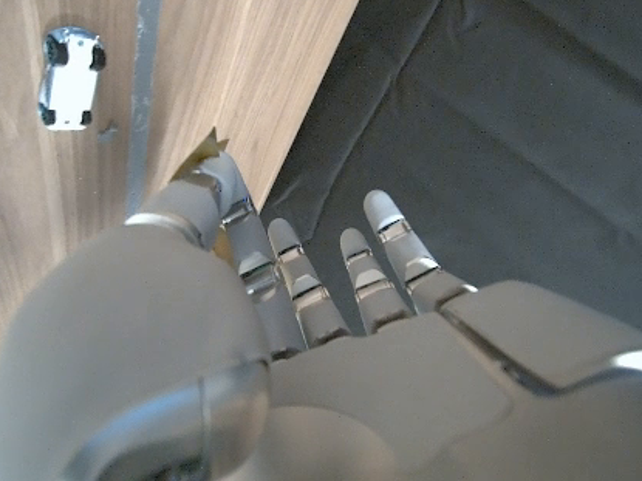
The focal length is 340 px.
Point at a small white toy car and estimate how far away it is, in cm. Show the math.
Location: (73, 45)
Edges: (67, 129), (76, 27)
Span in pixels = √((76 - 67)² + (129 - 27)²) = 102 px
Physical span ≈ 6.8 cm
Depth = focal length · physical span / span in pixels = 340 · 6.8 / 102 = 22.7 cm
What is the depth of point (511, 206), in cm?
36.6
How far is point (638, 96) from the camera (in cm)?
27.5
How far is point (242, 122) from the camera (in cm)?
42.1
